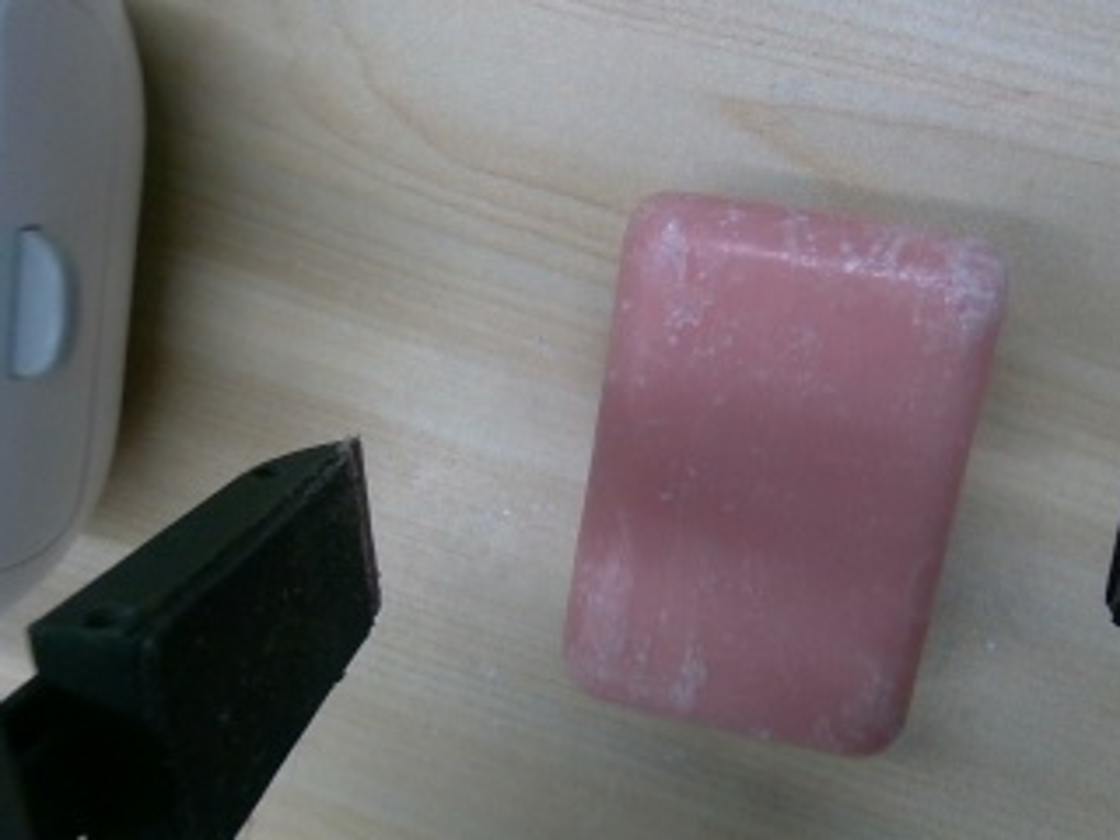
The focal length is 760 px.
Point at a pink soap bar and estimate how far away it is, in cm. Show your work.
Pixel: (806, 323)
Edges: (734, 727), (824, 213)
Span in the image = √((824 − 734)² + (727 − 213)²) = 522 px
True span ≈ 7.4 cm
Depth = focal length × true span ÷ span in the image = 760 × 7.4 ÷ 522 = 10.8 cm
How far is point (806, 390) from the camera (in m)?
0.103
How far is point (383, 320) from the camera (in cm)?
14.2
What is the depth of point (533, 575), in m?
0.145
